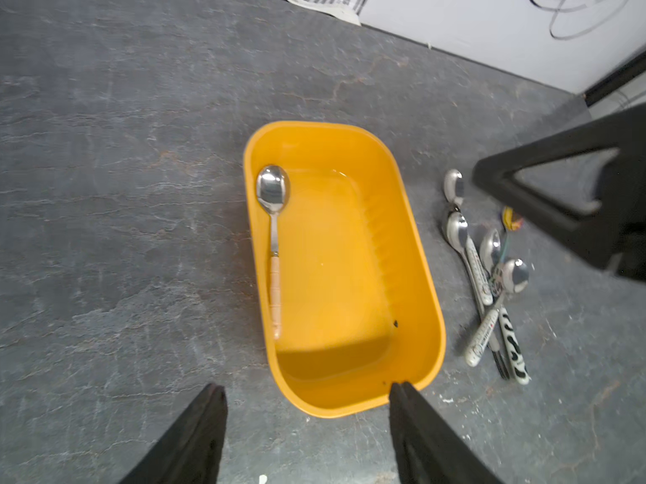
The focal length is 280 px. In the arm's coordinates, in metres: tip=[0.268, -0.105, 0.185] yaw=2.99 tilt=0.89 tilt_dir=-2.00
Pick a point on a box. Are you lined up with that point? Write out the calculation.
Box: pixel (342, 264)
Spot straight below the gripper: (242, 369)
Error right in the picture ≈ 0.101 m
Error up in the picture ≈ 0.099 m
Picture right, in the arm's axes = (cos(yaw), sin(yaw)) = (cos(2.99), sin(2.99)) = (-0.989, 0.151)
Picture up, in the arm's axes = (-sin(yaw), cos(yaw)) = (-0.151, -0.989)
Move = error right × picture right + error up × picture up = 0.101 × (-0.989, 0.151) + 0.099 × (-0.151, -0.989) = (-0.115, -0.083) m
New position = tip + move = (0.268, -0.105) + (-0.115, -0.083) = (0.153, -0.188) m
Length of the move = √((-0.115)² + (-0.083)²) = 0.142 m
Lined up (within 0.02 m)? 0.142 ≥ 0.02, so no
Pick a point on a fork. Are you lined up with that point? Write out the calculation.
Fork: pixel (486, 276)
Spot straight below the gripper: (242, 369)
Error right in the picture ≈ 0.320 m
Error up in the picture ≈ 0.103 m
Picture right, in the arm's axes = (cos(yaw), sin(yaw)) = (cos(2.99), sin(2.99)) = (-0.989, 0.151)
Picture up, in the arm's axes = (-sin(yaw), cos(yaw)) = (-0.151, -0.989)
Move = error right × picture right + error up × picture up = 0.320 × (-0.989, 0.151) + 0.103 × (-0.151, -0.989) = (-0.332, -0.054) m
New position = tip + move = (0.268, -0.105) + (-0.332, -0.054) = (-0.064, -0.159) m
Length of the move = √((-0.332)² + (-0.054)²) = 0.336 m
Lined up (within 0.02 m)? 0.336 ≥ 0.02, so no
